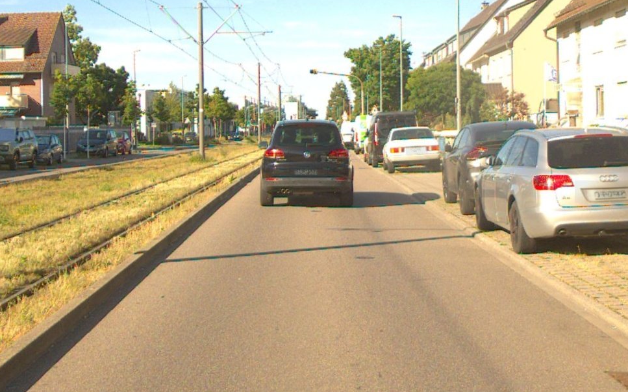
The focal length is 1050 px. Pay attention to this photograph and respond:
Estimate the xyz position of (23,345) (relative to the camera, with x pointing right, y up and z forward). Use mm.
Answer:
(-1897, -928, 6917)

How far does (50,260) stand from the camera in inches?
487

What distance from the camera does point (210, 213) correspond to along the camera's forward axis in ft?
61.3

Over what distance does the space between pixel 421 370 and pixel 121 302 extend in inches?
135

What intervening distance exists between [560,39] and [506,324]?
4430cm

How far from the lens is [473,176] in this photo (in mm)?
17988

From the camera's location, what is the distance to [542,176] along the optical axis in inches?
480

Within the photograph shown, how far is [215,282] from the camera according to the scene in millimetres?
10621

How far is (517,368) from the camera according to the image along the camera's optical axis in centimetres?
688

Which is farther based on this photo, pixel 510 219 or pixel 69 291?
pixel 510 219

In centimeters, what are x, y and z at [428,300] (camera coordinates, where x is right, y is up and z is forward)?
(104, -90, 955)

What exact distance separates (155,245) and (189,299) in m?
3.29

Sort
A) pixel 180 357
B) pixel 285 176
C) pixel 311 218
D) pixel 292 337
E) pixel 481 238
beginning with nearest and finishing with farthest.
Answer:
1. pixel 180 357
2. pixel 292 337
3. pixel 481 238
4. pixel 311 218
5. pixel 285 176

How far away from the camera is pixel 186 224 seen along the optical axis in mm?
15507

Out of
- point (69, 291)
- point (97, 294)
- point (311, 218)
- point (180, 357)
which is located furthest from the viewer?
point (311, 218)

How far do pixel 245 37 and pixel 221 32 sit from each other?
46.1 inches

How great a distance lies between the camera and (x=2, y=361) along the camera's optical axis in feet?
21.1

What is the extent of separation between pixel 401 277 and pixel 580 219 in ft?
7.72

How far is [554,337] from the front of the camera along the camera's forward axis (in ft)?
26.2

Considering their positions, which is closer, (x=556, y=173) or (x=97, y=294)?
(x=97, y=294)

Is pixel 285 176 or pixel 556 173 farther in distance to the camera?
pixel 285 176

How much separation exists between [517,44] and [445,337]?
184ft

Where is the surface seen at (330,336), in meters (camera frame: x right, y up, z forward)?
(0.12, -1.00, 7.90)
